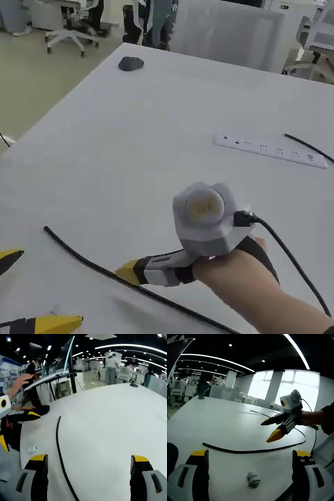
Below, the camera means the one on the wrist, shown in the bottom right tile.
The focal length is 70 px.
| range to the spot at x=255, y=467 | 15.9 cm |
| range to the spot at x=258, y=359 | 303.2 cm |
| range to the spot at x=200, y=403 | 54.2 cm |
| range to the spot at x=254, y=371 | 451.0 cm |
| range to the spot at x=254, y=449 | 23.3 cm |
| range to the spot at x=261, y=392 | 389.6 cm |
